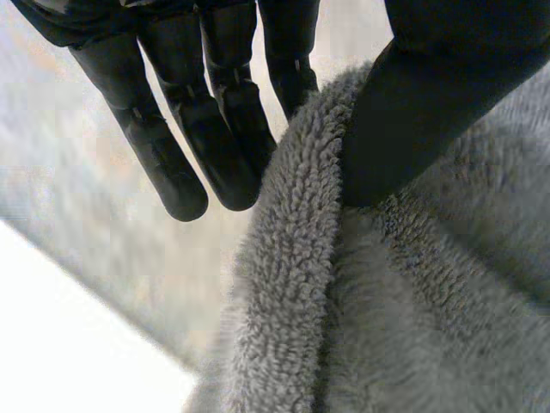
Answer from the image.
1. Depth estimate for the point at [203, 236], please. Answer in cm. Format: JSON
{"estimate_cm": 52.4}
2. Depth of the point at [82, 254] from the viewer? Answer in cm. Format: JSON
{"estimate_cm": 50.7}
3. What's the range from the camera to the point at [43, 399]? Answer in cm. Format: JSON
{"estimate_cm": 38.6}
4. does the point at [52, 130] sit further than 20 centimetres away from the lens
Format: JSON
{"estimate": true}
